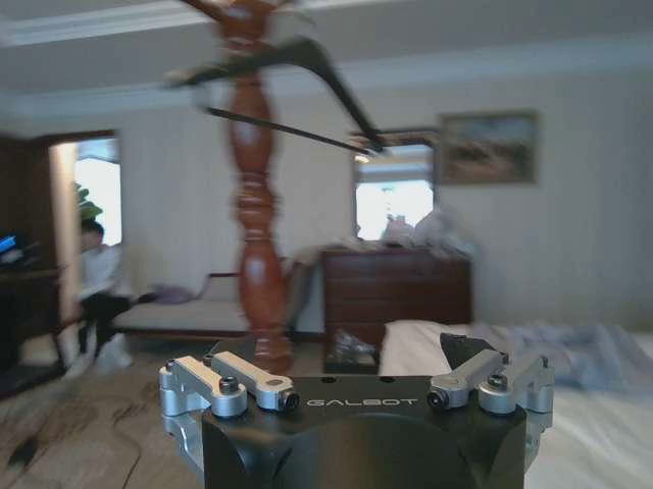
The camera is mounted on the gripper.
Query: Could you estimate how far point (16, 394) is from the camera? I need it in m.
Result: About 2.61 meters
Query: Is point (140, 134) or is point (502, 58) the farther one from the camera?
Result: Point (140, 134)
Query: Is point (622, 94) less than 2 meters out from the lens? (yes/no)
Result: No
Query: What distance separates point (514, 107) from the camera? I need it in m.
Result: About 3.37 meters
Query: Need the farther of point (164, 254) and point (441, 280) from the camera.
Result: Point (164, 254)
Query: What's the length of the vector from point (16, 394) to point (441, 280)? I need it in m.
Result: About 3.02 meters
